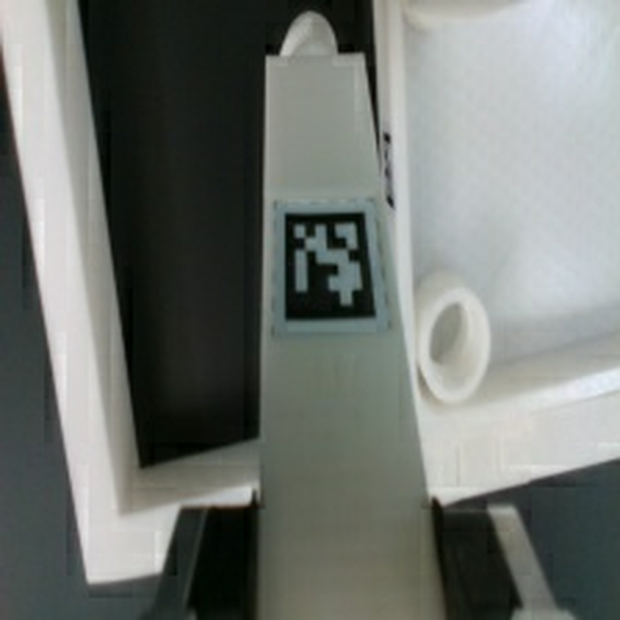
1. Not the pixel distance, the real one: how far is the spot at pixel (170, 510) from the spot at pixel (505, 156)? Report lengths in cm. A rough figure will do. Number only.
20
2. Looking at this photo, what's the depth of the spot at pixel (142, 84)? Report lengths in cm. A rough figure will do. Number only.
21
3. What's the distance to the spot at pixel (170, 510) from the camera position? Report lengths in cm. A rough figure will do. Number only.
21
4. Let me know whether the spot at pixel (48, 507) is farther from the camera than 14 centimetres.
yes
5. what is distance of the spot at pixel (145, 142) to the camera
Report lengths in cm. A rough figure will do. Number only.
22
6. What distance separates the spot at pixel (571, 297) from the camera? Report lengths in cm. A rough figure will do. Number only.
24
